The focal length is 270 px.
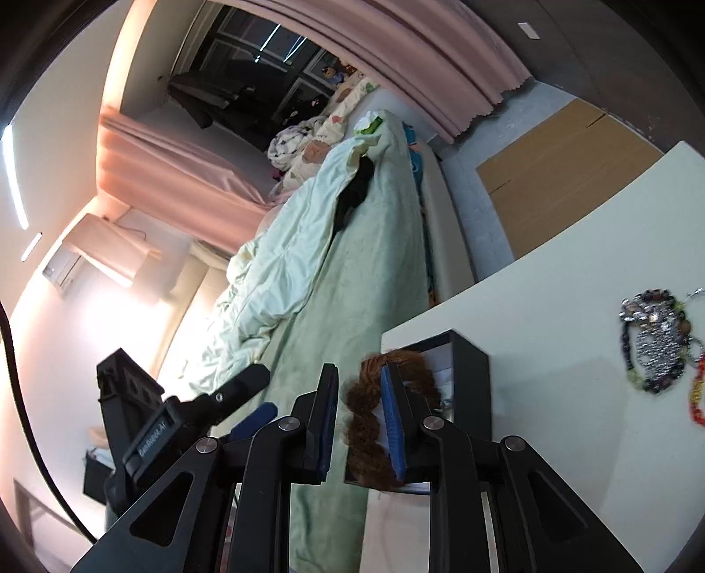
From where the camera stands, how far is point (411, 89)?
1.06 meters

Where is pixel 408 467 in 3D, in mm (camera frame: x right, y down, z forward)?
(15, 46, 65)

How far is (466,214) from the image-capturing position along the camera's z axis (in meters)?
1.02

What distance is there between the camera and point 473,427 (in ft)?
0.52

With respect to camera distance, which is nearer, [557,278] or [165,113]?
[557,278]

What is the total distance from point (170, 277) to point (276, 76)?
6.861 feet

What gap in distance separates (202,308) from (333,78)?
2333 mm

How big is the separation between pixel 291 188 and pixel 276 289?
1.30 meters

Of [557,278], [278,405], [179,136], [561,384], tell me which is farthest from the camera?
[179,136]

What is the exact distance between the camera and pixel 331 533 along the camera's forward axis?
0.775ft

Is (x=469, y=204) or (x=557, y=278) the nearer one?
(x=557, y=278)

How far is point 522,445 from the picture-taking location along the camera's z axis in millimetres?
63

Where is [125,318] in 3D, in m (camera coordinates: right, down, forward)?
(-1.812, 0.115, 1.560)

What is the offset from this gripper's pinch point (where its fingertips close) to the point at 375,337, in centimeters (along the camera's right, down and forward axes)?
(2.5, 1.0, 24.8)

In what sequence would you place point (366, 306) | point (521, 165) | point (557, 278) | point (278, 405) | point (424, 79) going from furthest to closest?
point (424, 79) → point (521, 165) → point (278, 405) → point (366, 306) → point (557, 278)

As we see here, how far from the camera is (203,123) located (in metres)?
1.50

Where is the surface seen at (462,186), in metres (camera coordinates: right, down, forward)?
(0.497, -0.548, 1.121)

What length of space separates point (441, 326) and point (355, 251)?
343mm

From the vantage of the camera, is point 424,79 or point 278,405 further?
point 424,79

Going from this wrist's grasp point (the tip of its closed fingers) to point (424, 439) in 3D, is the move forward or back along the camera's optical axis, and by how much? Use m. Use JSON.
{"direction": "back", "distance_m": 0.054}

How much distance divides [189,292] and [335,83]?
2259 mm

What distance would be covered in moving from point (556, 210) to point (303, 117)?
2.16 m

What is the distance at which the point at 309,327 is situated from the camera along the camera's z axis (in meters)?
0.59

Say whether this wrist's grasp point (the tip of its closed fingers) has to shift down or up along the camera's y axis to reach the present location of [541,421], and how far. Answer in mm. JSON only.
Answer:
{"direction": "down", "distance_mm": 46}

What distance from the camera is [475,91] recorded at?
983 millimetres

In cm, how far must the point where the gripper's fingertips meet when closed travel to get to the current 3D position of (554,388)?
14.3

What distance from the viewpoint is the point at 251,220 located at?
1991 mm
